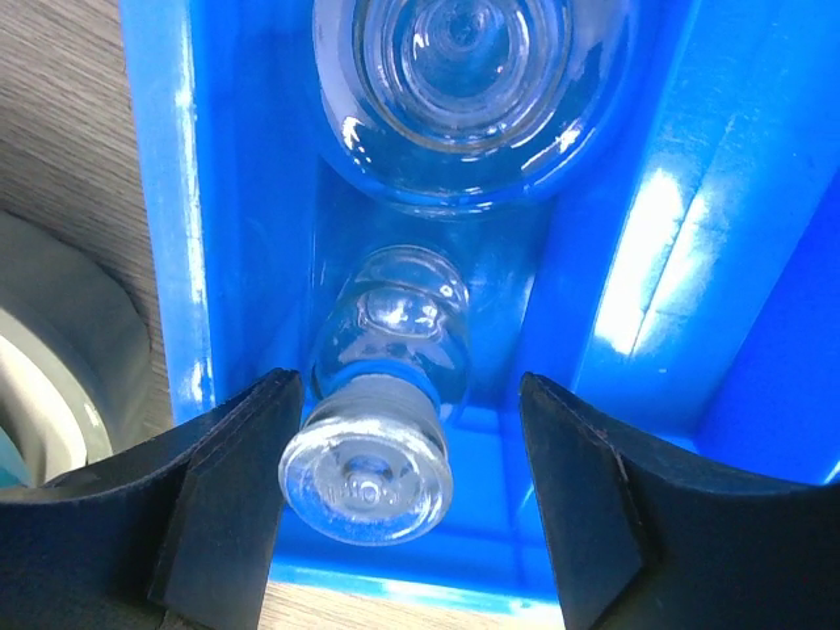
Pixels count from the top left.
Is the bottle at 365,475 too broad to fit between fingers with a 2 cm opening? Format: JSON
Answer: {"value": true}
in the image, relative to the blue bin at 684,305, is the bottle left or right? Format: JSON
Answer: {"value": "left"}
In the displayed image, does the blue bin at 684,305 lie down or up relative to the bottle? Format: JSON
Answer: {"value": "up"}
